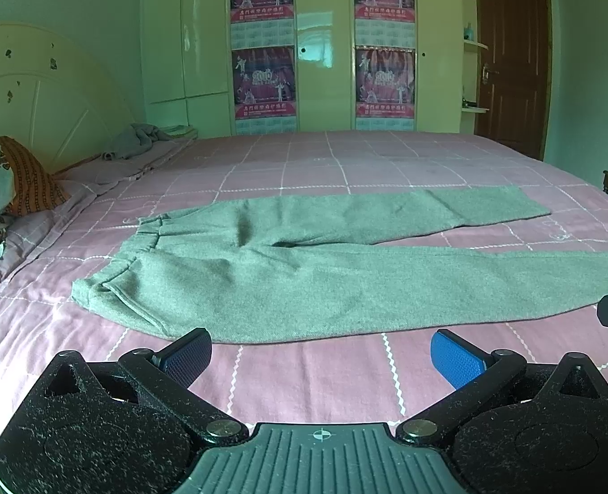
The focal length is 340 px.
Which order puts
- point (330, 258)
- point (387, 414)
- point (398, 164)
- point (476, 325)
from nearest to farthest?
point (387, 414) < point (476, 325) < point (330, 258) < point (398, 164)

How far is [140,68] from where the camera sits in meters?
1.882

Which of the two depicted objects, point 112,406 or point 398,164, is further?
point 398,164

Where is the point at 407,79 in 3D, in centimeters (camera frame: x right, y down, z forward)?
(70.5, -116.7, 205.9)

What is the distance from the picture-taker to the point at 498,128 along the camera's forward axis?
2576 mm

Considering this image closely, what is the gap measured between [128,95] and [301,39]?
1.200 meters

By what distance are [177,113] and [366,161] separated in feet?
5.860

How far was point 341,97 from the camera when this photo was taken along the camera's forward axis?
216.4 centimetres

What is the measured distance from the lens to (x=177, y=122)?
7.327 ft

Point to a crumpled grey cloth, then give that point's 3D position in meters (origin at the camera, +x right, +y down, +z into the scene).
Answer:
(139, 141), at (-0.783, -0.503, 1.419)

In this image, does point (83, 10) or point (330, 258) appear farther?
point (83, 10)

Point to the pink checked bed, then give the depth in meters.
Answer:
[323,380], 0.321 meters

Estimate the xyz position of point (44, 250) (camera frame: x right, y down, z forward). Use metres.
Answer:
(-0.622, 0.004, 0.634)

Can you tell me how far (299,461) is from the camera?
0.175 ft

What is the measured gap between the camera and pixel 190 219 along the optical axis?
26.76 inches

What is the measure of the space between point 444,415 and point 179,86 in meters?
2.567

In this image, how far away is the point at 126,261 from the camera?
489 mm

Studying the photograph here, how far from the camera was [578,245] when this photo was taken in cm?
51.2

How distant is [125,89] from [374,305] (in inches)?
83.82
